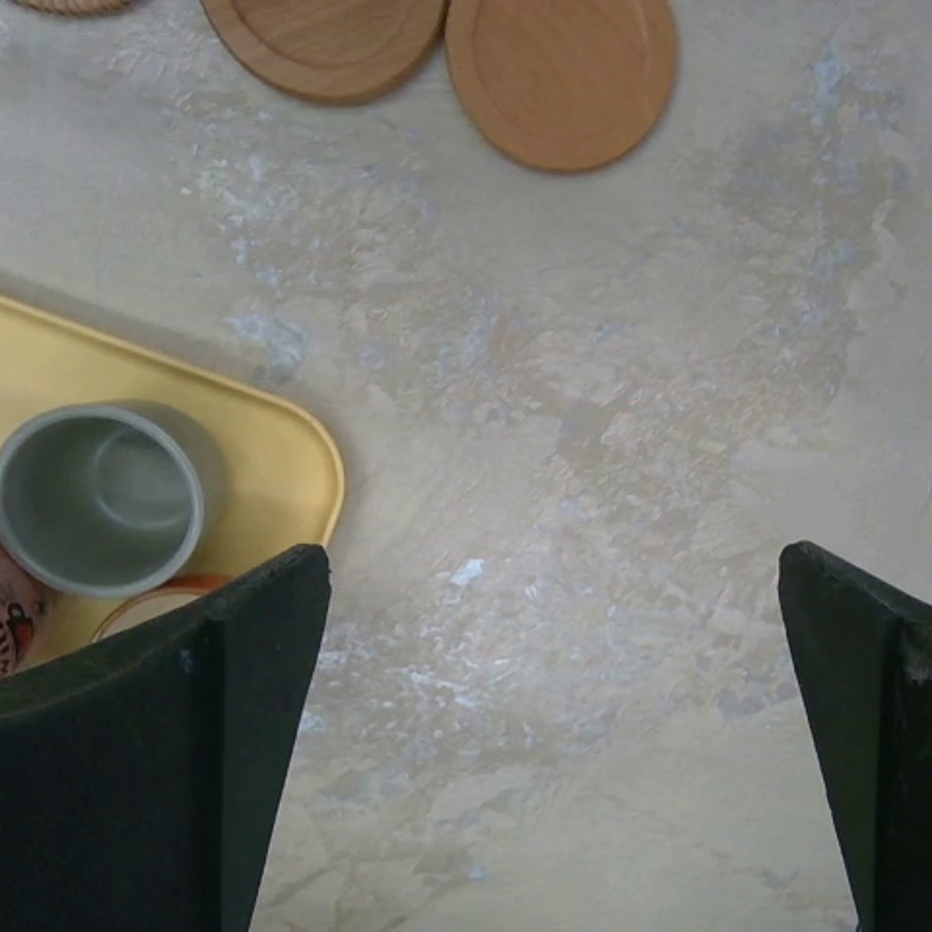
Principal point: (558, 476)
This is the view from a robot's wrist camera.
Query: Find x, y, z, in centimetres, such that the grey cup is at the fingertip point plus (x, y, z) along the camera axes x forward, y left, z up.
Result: (14.2, 17.4, 0.8)
